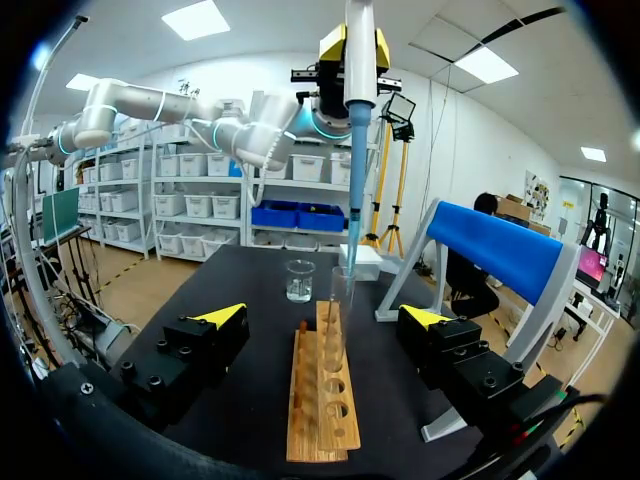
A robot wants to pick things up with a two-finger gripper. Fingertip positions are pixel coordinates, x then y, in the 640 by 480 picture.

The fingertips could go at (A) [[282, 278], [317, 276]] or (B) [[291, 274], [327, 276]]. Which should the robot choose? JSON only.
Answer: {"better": "A", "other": "finger_hits_object"}

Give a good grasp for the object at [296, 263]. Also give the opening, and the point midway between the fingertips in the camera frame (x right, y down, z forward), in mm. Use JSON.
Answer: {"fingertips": [[281, 276], [318, 279]], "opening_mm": 86, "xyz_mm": [-56, 98, 468]}

